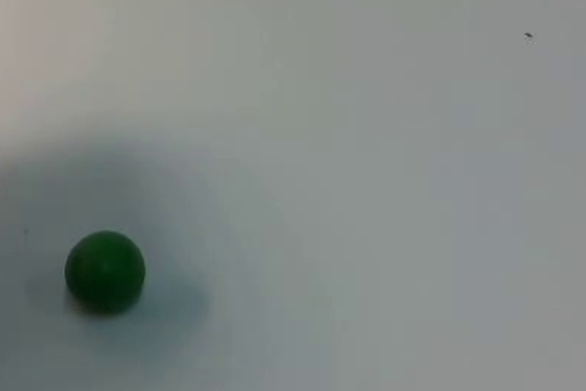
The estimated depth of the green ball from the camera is 0.487 metres.
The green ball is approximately 0.043 metres in width.
